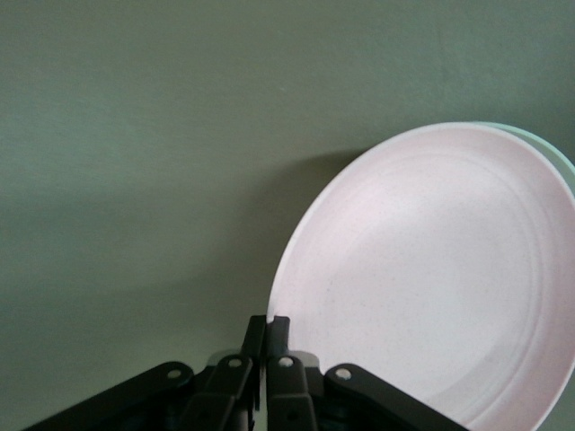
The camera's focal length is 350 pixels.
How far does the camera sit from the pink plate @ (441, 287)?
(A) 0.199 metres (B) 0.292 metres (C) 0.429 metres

(A) 0.199 metres

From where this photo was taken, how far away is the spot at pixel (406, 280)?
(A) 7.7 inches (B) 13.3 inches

(A) 7.7 inches

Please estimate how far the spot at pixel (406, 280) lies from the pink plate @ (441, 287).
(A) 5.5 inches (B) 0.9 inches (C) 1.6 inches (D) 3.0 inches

(B) 0.9 inches

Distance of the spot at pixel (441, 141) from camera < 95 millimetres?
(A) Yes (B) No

(B) No

